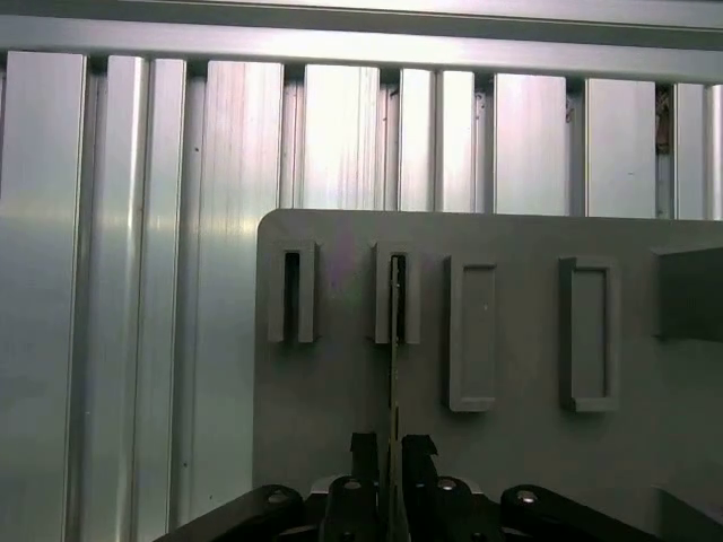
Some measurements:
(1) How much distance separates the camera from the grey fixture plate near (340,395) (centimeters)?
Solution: 17.2 cm
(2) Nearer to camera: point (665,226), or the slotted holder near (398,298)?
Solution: the slotted holder near (398,298)
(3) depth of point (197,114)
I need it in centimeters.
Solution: 18.4 cm
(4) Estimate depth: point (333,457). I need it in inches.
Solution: 6.7 in
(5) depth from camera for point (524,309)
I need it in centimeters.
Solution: 17.5 cm
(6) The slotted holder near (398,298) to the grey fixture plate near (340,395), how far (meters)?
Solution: 0.047 m
